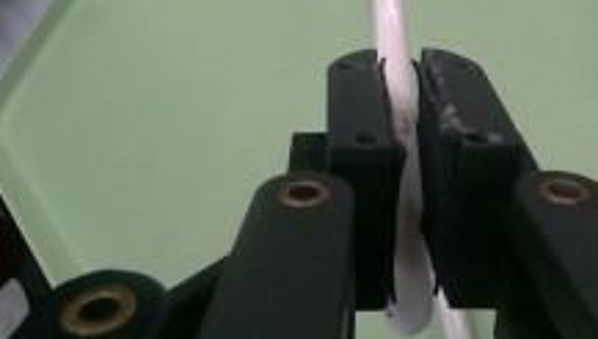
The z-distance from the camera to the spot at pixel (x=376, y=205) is 8.2 centimeters.
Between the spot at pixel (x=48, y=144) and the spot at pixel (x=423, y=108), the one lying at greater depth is the spot at pixel (x=48, y=144).
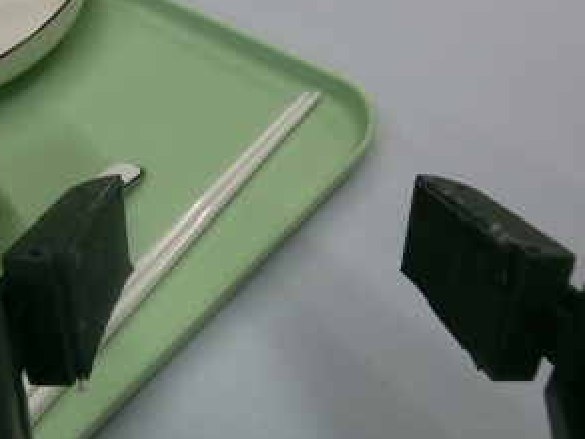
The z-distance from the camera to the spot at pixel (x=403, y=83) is 22.2 centimeters.
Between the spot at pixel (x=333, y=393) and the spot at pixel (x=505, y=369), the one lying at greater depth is the spot at pixel (x=333, y=393).
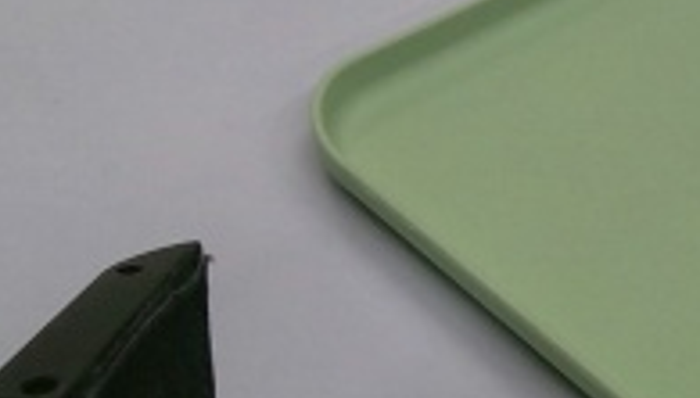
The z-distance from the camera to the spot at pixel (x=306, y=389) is 17.9 centimeters.
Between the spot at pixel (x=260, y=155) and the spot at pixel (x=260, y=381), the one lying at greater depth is the spot at pixel (x=260, y=155).
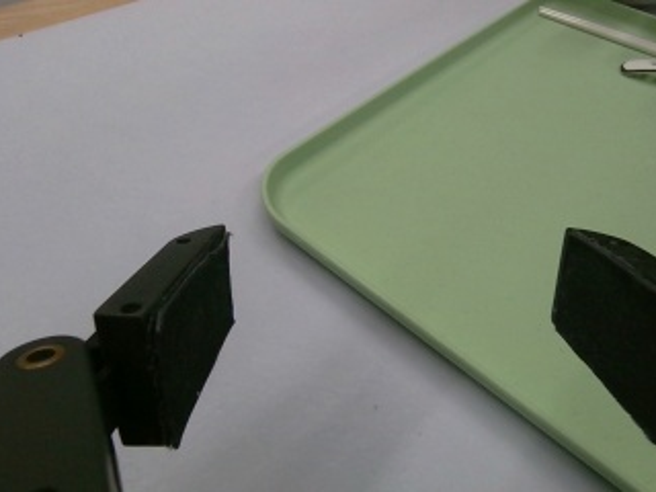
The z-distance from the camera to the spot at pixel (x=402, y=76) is 28.3 centimeters.
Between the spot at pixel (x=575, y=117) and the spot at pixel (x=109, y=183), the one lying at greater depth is the spot at pixel (x=575, y=117).
